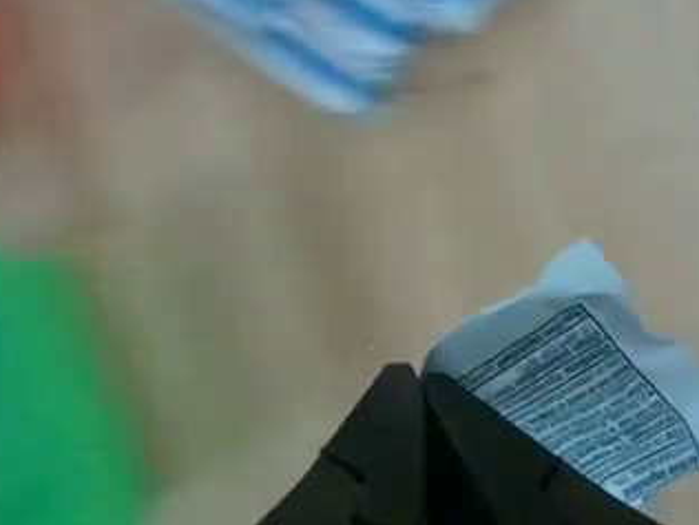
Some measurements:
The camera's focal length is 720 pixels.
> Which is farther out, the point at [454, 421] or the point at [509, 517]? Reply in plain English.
I'd go with the point at [454, 421].
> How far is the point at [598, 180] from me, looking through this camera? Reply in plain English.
It's about 0.203 m away.
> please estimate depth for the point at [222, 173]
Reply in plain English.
It's about 0.218 m away.
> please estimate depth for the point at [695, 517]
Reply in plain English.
Approximately 0.215 m.
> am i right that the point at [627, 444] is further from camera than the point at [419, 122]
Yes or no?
No.
